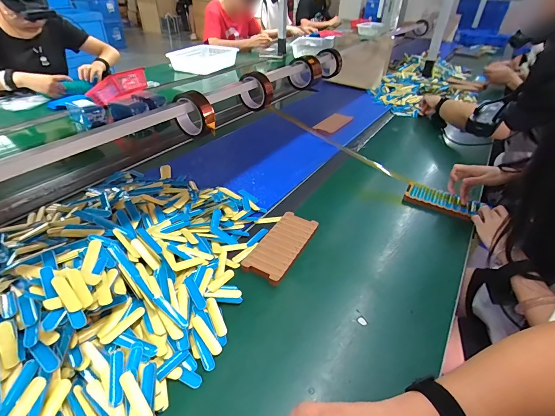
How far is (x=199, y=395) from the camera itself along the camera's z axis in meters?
0.381

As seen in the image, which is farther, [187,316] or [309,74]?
[309,74]

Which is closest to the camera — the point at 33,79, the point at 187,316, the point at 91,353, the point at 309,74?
the point at 91,353

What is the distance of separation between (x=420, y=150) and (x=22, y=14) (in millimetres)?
1590

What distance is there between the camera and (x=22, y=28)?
1.289 meters

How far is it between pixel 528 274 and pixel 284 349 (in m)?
0.456

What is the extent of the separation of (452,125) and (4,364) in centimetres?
129.3

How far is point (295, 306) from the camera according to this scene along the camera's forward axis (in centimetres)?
49.3

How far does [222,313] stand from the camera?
1.523 ft

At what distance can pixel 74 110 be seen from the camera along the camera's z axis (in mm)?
1060

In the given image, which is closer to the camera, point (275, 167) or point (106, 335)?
point (106, 335)

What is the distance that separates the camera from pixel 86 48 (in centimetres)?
154.2

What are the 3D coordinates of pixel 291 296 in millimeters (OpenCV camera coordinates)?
(23, 146, 510)

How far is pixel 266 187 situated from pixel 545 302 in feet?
1.903

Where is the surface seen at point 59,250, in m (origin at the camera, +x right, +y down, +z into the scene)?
(-0.311, 0.061, 0.441)

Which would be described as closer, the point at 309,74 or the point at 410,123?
the point at 309,74

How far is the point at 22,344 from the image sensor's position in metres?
0.341

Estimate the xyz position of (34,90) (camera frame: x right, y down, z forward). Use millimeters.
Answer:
(-918, -445, 1169)

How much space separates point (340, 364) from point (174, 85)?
157.4 cm

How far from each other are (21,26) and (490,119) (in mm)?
1695

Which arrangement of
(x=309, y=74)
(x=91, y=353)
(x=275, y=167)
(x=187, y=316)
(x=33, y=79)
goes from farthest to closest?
(x=33, y=79) → (x=309, y=74) → (x=275, y=167) → (x=187, y=316) → (x=91, y=353)

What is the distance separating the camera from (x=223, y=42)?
237.6cm

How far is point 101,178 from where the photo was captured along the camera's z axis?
2.555ft
